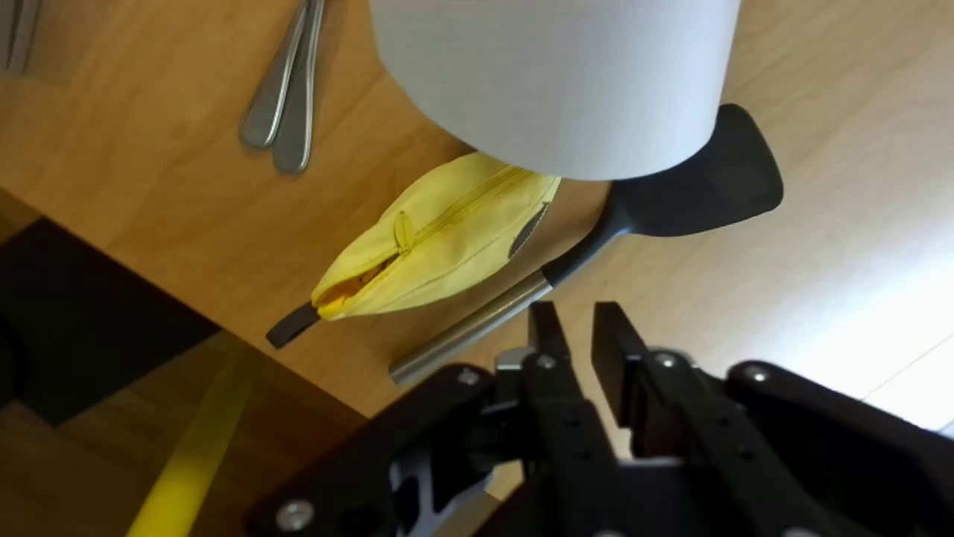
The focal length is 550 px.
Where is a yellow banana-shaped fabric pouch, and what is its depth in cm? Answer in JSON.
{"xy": [440, 239], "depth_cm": 37.6}
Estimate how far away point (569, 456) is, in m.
0.089
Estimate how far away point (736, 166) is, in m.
0.392
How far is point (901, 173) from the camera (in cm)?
44.9
